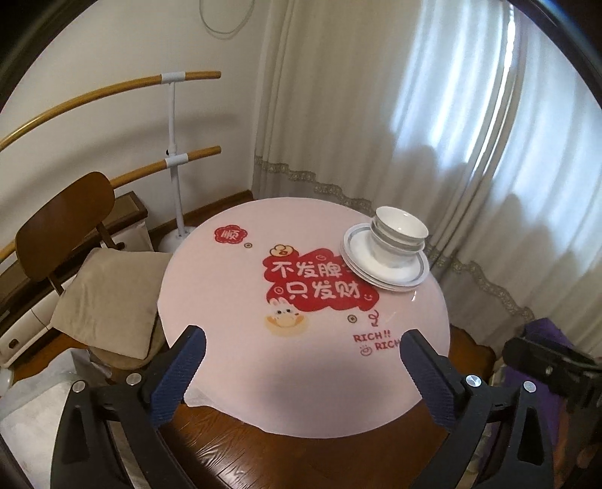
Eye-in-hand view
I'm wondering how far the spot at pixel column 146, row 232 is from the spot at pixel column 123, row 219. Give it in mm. 158 mm
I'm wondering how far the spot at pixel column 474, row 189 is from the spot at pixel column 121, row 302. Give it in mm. 1544 mm
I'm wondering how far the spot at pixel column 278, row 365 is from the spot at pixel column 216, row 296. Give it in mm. 192 mm
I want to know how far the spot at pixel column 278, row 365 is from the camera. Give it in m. 0.400 m
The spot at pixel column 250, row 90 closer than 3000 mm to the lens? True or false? true
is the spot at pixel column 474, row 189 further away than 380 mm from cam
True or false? true
